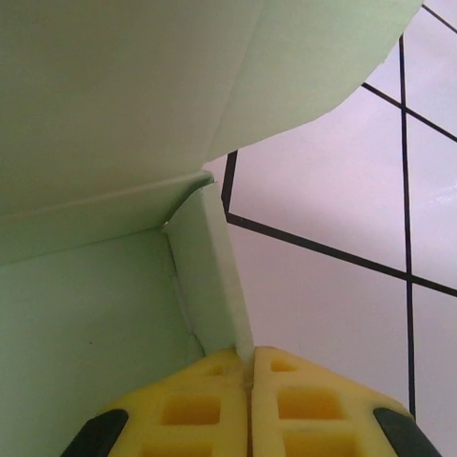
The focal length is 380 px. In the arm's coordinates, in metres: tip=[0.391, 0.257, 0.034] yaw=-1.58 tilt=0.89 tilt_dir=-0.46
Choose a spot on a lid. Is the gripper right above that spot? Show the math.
Lid: pixel (261, 61)
Spot straight below the gripper: (199, 368)
Error right in the picture ~ -0.019 m (measured in the arm's xy plane; from this camera angle, the point appears right of the landing spot)
Error up in the picture ~ 0.052 m
Picture right, in the arm's axes = (cos(yaw), sin(yaw)) = (cos(-1.58), sin(-1.58)) = (-0.009, -1.000)
Picture up, in the arm's axes = (-sin(yaw), cos(yaw)) = (1.000, -0.009)
Move = error right * picture right + error up * picture up = -0.019 * (-0.009, -1.000) + 0.052 * (1.000, -0.009) = (0.052, 0.019) m
Target = tip + move = (0.391, 0.257) + (0.052, 0.019) = (0.443, 0.276) m
Distance to move = sqrt(0.052**2 + 0.019**2) = 0.055 m
Lined up (within 0.02 m)? 0.055 >= 0.02, so no
